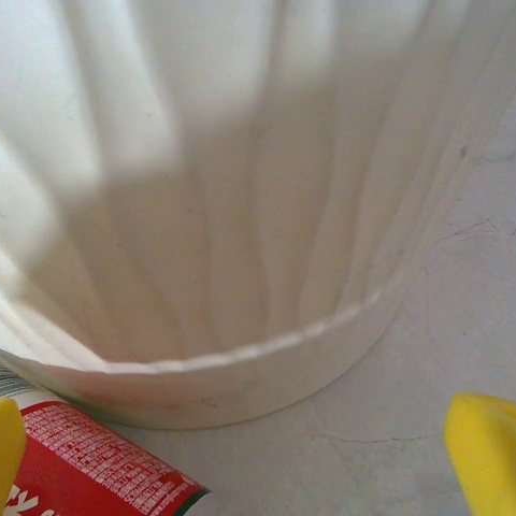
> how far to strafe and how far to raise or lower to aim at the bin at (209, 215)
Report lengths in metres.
left by 0.004, up by 0.048
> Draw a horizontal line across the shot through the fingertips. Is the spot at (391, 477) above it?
no
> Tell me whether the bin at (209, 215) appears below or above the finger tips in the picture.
above
